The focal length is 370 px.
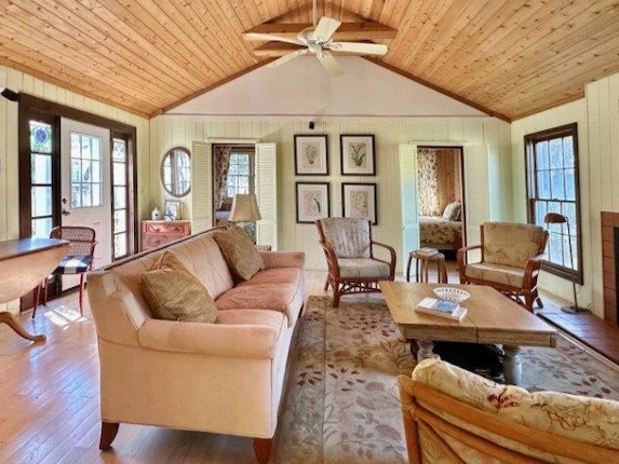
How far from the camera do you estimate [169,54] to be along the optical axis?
446cm

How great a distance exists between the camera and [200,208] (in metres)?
5.88

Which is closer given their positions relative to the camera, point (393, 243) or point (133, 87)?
point (133, 87)

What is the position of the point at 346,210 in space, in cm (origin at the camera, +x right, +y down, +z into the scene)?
(59, -34, 597)

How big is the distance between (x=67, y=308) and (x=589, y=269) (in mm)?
5633

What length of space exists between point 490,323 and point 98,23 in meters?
4.11

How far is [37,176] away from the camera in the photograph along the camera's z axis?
4028mm

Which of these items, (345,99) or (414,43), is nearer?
(414,43)

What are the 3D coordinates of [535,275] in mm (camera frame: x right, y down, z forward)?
(2201, 429, 3596)

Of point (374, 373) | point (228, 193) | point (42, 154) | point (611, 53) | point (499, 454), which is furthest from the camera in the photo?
point (228, 193)

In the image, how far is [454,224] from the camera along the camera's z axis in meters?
6.82

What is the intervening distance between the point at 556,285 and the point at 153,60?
18.4 ft

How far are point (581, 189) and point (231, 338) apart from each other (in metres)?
4.17

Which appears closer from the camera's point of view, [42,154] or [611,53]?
[611,53]

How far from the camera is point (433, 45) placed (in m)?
4.49

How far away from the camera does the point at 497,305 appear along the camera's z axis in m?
2.58

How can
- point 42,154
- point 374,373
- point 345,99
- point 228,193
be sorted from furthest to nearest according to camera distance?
point 228,193
point 345,99
point 42,154
point 374,373

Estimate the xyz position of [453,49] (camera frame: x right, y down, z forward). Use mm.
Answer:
(1672, -2128, 4348)

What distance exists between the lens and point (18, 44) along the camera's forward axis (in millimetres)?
3370

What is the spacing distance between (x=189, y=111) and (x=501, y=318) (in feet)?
17.9

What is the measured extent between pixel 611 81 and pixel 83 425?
4.94 meters

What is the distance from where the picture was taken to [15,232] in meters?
3.69

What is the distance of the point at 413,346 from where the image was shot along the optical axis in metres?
2.78
